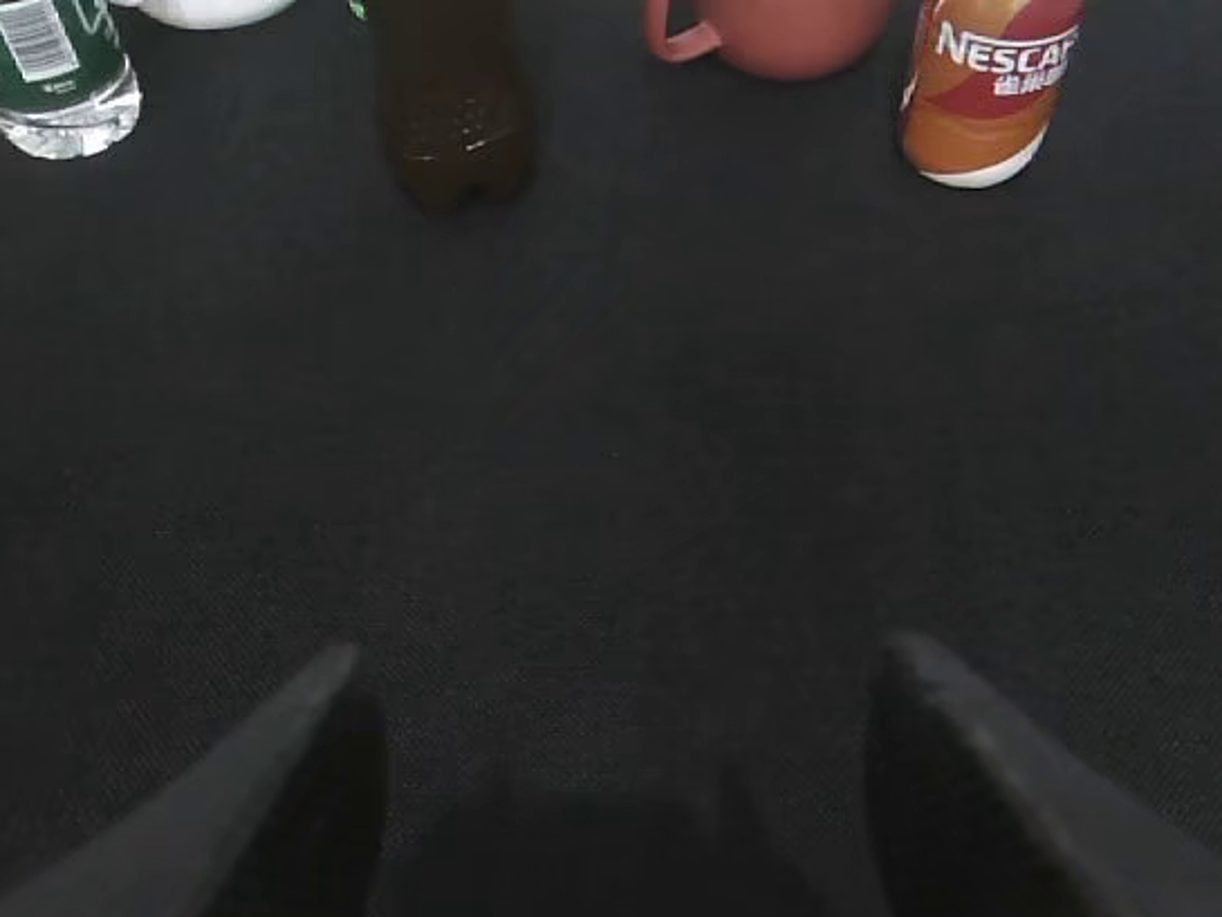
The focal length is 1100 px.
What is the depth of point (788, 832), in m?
0.27
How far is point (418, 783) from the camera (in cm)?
27.5
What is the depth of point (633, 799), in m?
0.27
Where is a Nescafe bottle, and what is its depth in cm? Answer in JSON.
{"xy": [994, 93], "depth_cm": 36.9}
